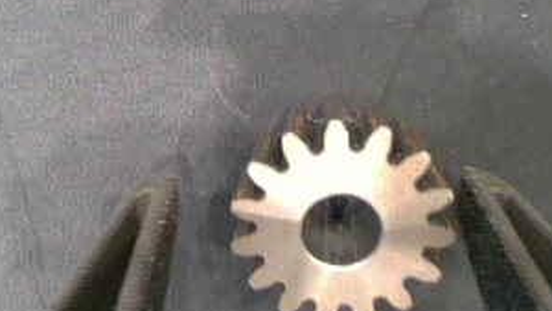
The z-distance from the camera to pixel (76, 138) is 13.5 centimeters.
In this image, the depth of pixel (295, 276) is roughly 11.2 centimeters.
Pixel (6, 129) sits 13.6 centimeters from the camera.
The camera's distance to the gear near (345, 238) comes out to 12.3 centimeters.
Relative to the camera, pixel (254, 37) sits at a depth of 12.6 centimeters.
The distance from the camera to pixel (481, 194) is 10.9 centimeters.
